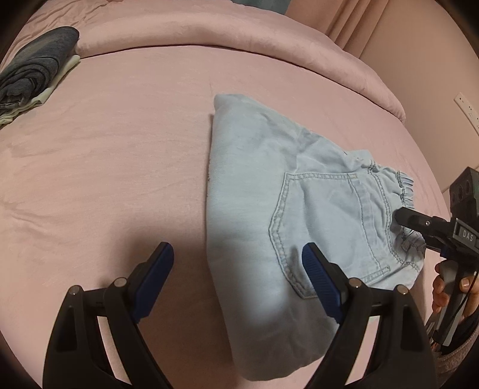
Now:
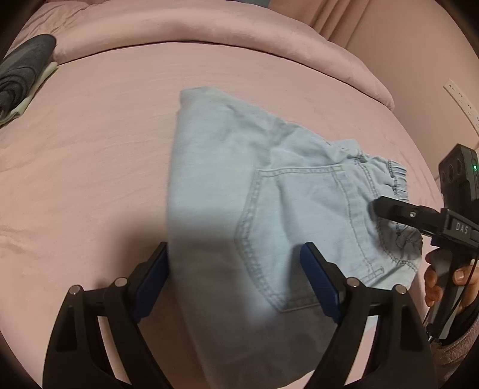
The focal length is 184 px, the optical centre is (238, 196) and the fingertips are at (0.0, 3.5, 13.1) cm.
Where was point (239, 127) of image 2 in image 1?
[272, 134]
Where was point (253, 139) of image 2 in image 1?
[283, 145]
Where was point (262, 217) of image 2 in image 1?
[289, 214]
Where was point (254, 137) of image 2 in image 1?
[284, 144]
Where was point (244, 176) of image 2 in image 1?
[276, 177]
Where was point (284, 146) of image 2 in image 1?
[308, 154]
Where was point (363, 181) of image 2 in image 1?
[375, 189]
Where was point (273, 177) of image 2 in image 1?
[298, 180]
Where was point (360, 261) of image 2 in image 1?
[370, 259]
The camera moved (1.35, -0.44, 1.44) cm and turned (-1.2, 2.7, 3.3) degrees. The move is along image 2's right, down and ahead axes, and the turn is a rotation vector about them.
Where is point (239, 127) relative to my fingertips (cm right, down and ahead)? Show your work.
Same point in image 1: (272, 134)
Lens distortion: too large to triangulate
Depth ~ 12.8 cm
Right of the camera ~ 0.0 cm
Down from the camera ~ -5.0 cm
Offset = (right, down, depth) - fingertips = (0.0, -5.0, 12.8) - (0.0, 3.5, 13.1) = (0.0, -8.5, -0.3) cm
If I closed now, would that point be between the fingertips? no
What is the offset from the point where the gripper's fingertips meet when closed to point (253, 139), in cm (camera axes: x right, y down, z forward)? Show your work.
Same point in image 1: (283, 145)
Lens distortion: too large to triangulate
Depth ~ 13.0 cm
Right of the camera ~ 1.1 cm
Down from the camera ~ -4.2 cm
Offset = (right, down, depth) - fingertips = (1.1, -4.2, 13.0) - (0.0, 3.5, 13.1) = (1.1, -7.7, -0.1) cm
If I closed now, would that point be between the fingertips? no
